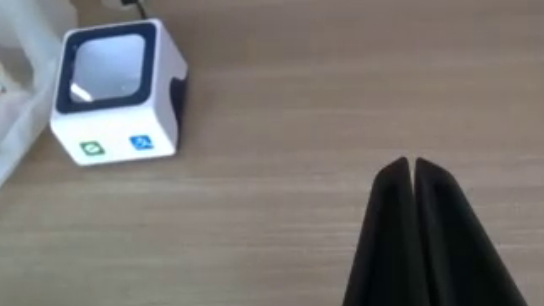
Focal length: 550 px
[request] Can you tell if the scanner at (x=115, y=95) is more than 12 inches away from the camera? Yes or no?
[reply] Yes
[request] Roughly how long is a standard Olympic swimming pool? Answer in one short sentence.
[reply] A standard Olympic swimming pool is 50 metres long.
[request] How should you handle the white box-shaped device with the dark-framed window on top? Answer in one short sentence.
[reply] Grip it gently by its sides, keep the window free of scratches, and avoid tugging its cable.
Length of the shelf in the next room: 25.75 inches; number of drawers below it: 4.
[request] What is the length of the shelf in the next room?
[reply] 25.75 inches
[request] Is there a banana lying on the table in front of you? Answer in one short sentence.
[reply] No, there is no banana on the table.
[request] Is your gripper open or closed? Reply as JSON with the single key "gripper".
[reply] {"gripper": "closed"}
